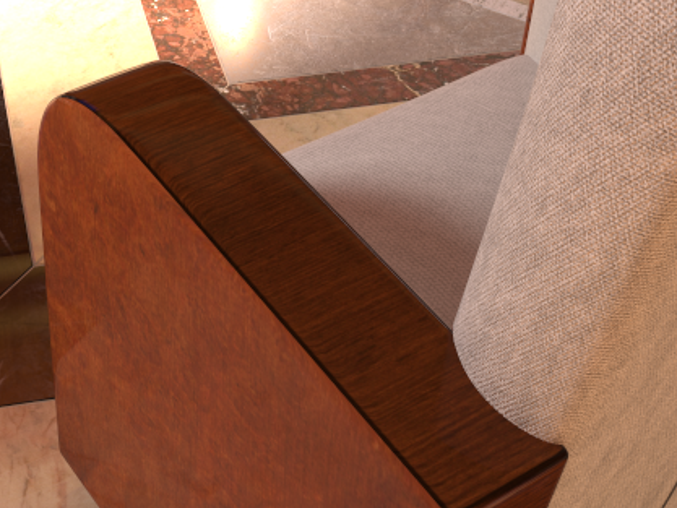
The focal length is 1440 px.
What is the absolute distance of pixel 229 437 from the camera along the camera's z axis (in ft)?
3.83

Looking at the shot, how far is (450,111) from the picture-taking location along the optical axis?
1.55 m

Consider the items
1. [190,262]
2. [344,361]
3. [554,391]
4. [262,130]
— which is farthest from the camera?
[262,130]

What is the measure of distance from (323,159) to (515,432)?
0.56m

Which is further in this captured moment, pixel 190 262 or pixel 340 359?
pixel 190 262

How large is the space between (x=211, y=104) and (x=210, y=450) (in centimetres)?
29

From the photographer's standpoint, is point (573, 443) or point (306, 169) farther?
point (306, 169)

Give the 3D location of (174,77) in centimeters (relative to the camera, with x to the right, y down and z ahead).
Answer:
(-14, -15, 120)

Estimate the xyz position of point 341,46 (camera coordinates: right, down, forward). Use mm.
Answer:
(6, -328, 2269)

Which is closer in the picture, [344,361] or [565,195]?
[565,195]

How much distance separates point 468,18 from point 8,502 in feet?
3.79

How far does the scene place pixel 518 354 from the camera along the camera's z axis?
94 centimetres

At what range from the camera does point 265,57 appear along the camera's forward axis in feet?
7.33

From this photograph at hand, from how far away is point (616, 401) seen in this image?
3.16ft

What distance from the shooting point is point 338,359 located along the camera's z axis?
100cm

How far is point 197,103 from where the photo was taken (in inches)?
46.0

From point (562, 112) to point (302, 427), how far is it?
0.34 meters

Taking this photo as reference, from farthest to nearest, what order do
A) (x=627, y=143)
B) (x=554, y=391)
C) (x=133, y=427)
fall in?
(x=133, y=427) > (x=554, y=391) > (x=627, y=143)

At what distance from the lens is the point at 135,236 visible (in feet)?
3.85

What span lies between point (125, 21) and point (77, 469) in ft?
3.10

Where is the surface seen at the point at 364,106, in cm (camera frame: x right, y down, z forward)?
(4, -22, 216)

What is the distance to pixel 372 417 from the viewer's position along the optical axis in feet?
3.19

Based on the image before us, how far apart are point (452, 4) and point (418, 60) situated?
176 millimetres
